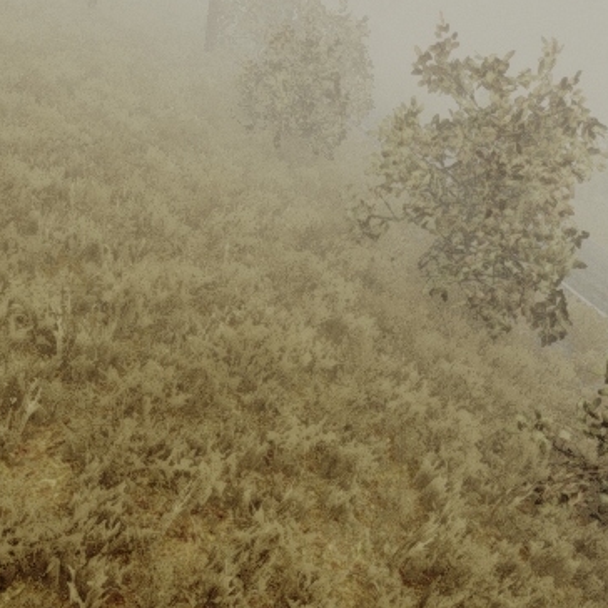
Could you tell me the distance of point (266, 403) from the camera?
4.42 meters

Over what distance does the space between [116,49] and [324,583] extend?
1096cm

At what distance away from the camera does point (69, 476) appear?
345cm

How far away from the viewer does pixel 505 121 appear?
6.91m

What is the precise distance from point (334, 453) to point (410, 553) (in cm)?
92

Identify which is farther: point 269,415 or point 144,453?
point 269,415

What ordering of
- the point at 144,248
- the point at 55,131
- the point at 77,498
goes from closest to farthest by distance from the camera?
the point at 77,498 < the point at 144,248 < the point at 55,131

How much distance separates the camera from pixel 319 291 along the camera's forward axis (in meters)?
6.34

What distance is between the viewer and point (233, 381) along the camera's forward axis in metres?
4.15

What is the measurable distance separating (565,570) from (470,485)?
990mm

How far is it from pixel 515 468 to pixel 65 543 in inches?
161

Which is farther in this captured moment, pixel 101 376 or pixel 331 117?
pixel 331 117

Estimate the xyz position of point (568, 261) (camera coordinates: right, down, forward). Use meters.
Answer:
(3.26, -0.51, 6.77)

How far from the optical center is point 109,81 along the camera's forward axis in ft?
31.6

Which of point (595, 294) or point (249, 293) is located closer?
point (249, 293)

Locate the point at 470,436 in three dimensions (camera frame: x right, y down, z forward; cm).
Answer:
(156, 126, 505)

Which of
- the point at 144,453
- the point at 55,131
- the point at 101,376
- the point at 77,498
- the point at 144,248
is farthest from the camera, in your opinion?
the point at 55,131

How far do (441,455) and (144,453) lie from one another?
2889mm

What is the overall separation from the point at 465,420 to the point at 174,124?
6548 millimetres

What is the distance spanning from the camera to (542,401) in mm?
6525

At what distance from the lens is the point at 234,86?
11.9 meters

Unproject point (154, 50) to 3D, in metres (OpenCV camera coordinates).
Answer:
(-3.85, -6.43, 13.78)

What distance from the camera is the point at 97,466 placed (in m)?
3.25
